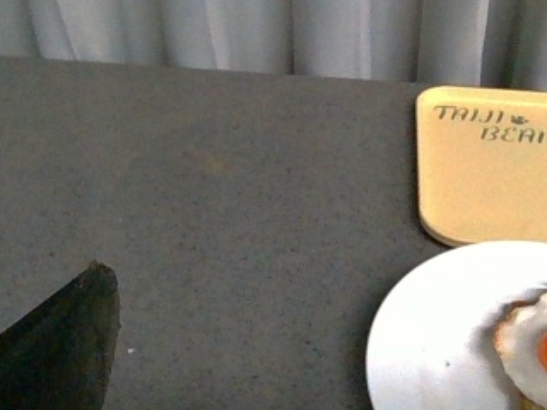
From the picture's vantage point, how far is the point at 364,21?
0.66 metres

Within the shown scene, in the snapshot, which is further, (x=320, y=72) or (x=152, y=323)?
(x=320, y=72)

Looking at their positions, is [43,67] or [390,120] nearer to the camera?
[390,120]

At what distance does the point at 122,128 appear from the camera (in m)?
0.63

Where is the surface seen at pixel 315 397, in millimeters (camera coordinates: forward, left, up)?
(385, -24, -105)

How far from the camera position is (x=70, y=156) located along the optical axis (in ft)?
1.95

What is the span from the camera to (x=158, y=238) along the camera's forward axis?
50.0 centimetres

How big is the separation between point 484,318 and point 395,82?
13.55 inches

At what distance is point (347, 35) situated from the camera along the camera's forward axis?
65.7 cm

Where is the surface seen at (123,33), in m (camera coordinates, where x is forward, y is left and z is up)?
(0.721, 0.157, 0.182)

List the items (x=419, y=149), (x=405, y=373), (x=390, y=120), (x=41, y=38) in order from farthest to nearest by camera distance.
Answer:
(x=41, y=38) → (x=390, y=120) → (x=419, y=149) → (x=405, y=373)

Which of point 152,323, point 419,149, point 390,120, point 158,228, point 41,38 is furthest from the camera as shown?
point 41,38

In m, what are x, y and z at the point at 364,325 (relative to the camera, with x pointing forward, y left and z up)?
(0.427, -0.057, -0.074)

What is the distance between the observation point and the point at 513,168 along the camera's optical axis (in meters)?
0.55

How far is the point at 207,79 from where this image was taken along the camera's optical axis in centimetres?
71.3

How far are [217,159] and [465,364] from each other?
0.28 metres

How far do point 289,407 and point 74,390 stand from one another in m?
0.30

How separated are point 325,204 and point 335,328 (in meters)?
0.13

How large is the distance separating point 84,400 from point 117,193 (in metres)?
0.46

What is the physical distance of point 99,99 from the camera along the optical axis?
68.5 cm

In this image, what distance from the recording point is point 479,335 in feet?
1.32

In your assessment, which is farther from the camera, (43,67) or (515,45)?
(43,67)

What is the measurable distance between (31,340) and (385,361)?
0.31 m
